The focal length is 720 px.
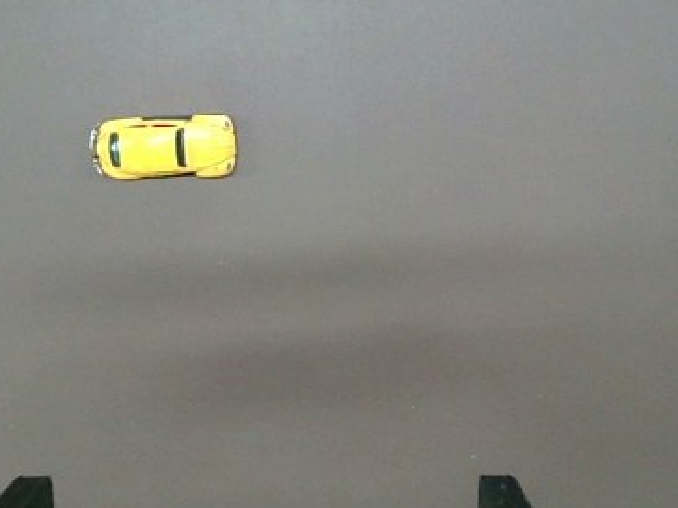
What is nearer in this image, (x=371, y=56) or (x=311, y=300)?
(x=371, y=56)

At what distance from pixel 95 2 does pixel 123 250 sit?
19.4 cm

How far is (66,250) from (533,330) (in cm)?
38.9

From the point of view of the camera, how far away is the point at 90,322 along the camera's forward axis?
0.590 metres

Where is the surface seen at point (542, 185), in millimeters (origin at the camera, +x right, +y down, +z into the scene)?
(163, -56, 582)

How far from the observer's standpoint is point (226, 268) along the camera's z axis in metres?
0.586

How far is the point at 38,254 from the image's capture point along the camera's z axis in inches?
22.66

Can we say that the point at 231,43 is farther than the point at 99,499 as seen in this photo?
No

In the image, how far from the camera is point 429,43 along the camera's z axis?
1.815 ft

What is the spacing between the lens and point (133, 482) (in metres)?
0.624

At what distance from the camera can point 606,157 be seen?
580mm

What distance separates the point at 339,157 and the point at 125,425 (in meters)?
0.290

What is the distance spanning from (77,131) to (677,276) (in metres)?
0.500

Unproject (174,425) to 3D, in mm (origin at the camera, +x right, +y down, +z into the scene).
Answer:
(-140, 145, 614)

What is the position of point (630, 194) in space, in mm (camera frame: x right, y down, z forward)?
(235, -49, 588)

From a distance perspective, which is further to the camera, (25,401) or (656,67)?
(25,401)

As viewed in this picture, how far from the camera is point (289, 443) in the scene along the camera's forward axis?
0.623 metres

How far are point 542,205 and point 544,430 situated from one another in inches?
7.71

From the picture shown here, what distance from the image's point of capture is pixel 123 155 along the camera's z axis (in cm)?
53.0

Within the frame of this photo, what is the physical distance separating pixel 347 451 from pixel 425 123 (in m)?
0.284

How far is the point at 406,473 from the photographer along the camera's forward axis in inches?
24.96
